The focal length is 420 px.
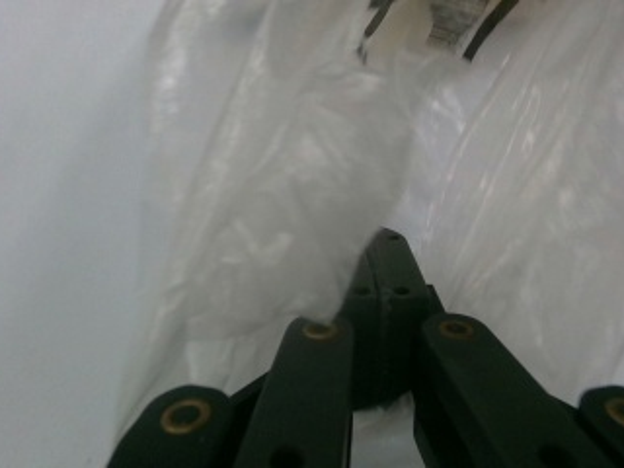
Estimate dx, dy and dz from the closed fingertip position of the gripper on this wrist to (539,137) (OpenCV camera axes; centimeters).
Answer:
(7.3, -4.4, 4.4)

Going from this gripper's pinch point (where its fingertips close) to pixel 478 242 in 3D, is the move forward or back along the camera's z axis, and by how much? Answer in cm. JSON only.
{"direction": "forward", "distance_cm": 3.2}

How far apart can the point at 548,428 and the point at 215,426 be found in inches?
1.65

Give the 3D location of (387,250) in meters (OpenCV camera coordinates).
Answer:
(0.018, 0.004, 0.100)

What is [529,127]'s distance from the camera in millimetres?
158

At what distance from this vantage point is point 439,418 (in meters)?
0.067

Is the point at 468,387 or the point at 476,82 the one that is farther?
the point at 476,82

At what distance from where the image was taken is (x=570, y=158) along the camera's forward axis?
0.156 meters

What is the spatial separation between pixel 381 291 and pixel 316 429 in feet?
0.116

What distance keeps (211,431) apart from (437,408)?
3.6 cm

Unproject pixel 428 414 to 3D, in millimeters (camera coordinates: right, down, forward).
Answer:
(20, 31, 71)

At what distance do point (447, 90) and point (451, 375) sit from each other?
12.4 centimetres

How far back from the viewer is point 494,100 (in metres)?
0.159

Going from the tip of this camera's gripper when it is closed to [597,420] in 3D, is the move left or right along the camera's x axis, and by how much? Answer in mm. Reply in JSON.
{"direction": "right", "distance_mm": 25}

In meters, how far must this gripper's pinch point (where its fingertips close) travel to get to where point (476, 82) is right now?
0.094

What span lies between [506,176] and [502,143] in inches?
0.54

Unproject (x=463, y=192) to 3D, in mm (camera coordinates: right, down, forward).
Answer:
(54, -15, 148)

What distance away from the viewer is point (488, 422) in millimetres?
52

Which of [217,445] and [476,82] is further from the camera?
[476,82]

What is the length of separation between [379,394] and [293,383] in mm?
26

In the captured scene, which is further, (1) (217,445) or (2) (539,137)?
(2) (539,137)

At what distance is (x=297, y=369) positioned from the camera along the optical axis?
62 mm

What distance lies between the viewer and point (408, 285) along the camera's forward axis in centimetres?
8.3

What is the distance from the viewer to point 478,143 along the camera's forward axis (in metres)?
0.153

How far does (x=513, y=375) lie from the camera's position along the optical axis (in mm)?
60
